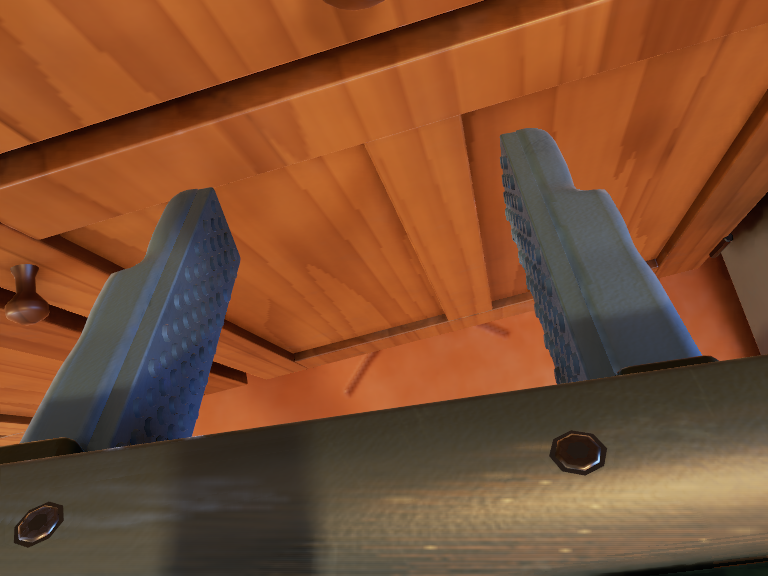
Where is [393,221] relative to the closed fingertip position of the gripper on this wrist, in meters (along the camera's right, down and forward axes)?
(0.012, -0.029, 0.351)

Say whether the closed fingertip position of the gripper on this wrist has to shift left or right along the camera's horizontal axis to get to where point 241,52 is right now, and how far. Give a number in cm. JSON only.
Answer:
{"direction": "left", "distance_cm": 5.3}

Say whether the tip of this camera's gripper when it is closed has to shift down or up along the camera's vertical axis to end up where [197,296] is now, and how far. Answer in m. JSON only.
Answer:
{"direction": "down", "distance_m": 0.021}

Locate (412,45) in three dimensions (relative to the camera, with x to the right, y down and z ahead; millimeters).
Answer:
(13, -108, 304)

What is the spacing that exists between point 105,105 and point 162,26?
5.5 centimetres

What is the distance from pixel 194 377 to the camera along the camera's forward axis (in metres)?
0.121

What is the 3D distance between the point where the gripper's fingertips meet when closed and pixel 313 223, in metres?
0.327

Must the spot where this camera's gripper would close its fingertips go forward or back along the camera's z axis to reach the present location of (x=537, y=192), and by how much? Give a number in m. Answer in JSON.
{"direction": "back", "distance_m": 0.031}

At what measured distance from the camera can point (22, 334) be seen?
52.6 cm

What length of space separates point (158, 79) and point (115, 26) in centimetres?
3.5

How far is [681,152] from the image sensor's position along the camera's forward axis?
1.633 ft

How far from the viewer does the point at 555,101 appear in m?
0.386

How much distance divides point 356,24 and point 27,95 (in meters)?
0.135

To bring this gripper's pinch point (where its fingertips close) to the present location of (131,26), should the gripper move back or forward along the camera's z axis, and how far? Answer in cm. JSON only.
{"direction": "forward", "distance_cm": 9.8}

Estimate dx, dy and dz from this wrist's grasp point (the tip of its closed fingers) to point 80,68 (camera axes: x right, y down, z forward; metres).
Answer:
(-0.113, -0.066, 0.113)

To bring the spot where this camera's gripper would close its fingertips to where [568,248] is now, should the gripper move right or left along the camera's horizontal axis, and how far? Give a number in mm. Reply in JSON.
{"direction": "right", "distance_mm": 33}

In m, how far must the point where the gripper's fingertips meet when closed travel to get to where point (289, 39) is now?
0.151

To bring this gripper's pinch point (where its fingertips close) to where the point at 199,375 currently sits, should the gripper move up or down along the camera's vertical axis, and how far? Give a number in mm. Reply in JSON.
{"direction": "down", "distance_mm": 36}

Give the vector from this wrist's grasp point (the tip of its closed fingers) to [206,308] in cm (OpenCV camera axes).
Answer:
(-2.9, 2.4, -2.1)

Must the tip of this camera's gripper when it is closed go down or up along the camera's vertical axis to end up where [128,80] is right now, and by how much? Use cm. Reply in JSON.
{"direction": "up", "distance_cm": 6.5}
